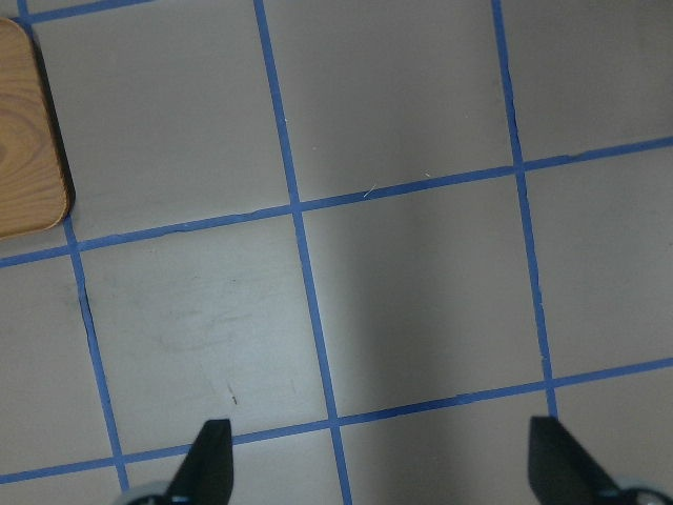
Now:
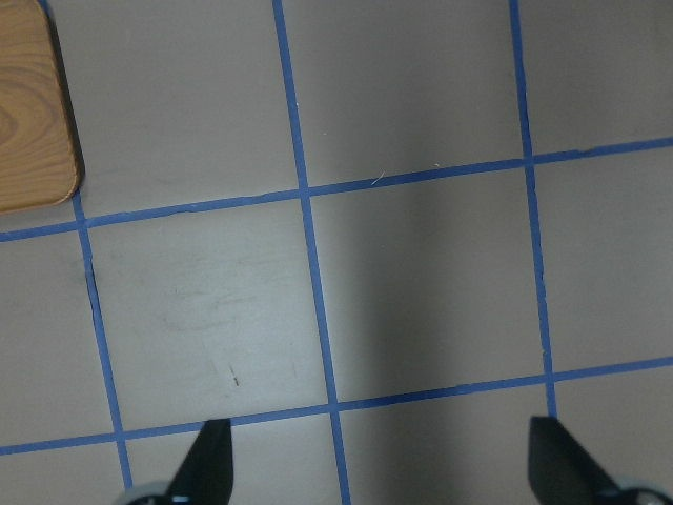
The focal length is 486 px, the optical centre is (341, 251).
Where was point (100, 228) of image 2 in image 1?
[92, 251]
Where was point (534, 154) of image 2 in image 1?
[524, 160]
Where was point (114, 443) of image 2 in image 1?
[113, 467]
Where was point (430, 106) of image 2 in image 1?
[419, 117]
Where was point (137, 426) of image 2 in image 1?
[136, 449]
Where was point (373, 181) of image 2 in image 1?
[365, 194]
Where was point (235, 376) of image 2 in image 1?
[233, 395]
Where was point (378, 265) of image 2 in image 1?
[372, 278]
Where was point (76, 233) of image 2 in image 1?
[68, 257]
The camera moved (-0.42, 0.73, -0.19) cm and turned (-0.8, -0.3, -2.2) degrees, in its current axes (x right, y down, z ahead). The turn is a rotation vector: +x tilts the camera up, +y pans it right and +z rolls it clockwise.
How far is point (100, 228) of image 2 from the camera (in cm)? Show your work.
Same point in image 1: (92, 251)
Lens distortion: small
Without the rotation = (92, 251) rotated by (0.8, 0.3, 2.2) degrees = (95, 235)
Shift in y = 235 - 228 = 7 px, too small to triangulate
Estimated depth ≈ 52.2 cm
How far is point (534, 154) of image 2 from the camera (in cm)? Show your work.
Same point in image 1: (524, 160)
Lens distortion: small
Without the rotation = (524, 160) rotated by (0.8, 0.3, 2.2) degrees = (531, 160)
Shift in y = 160 - 154 = 6 px, too small to triangulate
Estimated depth ≈ 51.6 cm
